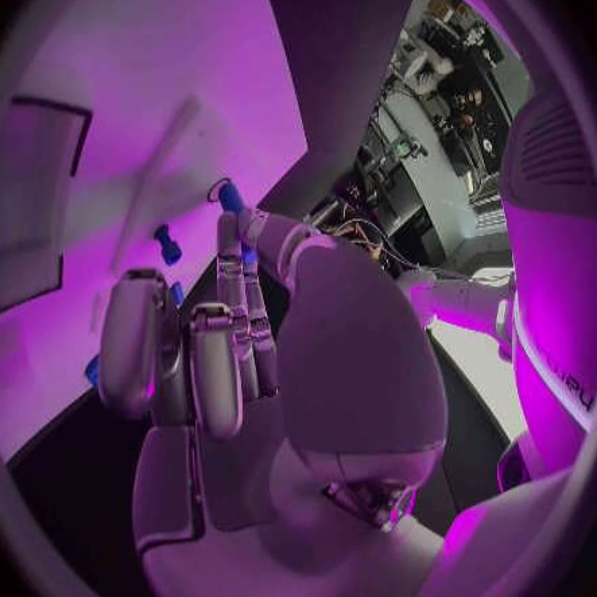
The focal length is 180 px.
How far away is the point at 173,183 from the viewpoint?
7.9 centimetres

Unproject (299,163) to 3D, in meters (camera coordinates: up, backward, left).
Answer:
(0.144, -0.215, -0.003)

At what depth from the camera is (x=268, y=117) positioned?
0.10 m

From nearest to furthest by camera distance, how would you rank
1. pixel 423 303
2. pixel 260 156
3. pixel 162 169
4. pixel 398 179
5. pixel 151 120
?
pixel 151 120 → pixel 162 169 → pixel 260 156 → pixel 423 303 → pixel 398 179

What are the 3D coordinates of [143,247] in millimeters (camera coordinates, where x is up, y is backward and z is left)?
(27, -93, 106)

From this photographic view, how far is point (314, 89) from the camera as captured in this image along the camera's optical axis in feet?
0.36

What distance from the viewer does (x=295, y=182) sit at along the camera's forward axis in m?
0.27

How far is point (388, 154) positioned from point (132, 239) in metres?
1.62

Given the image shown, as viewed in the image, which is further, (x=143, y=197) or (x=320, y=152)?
(x=320, y=152)

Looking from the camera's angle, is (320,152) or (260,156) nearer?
(260,156)

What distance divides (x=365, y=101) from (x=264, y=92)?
192mm

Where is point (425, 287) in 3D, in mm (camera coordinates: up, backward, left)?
(19, -400, -327)

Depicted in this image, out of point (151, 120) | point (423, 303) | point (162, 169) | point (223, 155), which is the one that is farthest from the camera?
point (423, 303)

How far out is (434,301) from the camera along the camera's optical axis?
0.39m

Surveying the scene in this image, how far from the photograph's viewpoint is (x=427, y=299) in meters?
0.40

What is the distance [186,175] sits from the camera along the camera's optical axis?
8.4 cm

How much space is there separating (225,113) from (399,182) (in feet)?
5.21

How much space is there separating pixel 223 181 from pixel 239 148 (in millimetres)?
24

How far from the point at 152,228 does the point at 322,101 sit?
0.17 meters

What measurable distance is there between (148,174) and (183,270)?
5.22 inches

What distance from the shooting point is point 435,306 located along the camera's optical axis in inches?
15.13

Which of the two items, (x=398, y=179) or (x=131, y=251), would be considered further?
(x=398, y=179)

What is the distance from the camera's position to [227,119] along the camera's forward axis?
7.8 centimetres
